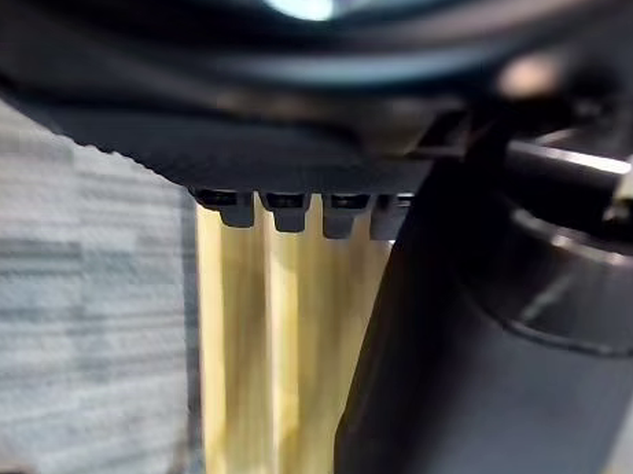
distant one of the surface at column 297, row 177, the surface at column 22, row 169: The surface at column 22, row 169
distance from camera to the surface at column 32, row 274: 519 mm
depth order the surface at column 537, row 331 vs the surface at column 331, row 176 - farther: The surface at column 331, row 176
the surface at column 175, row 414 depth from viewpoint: 619 mm
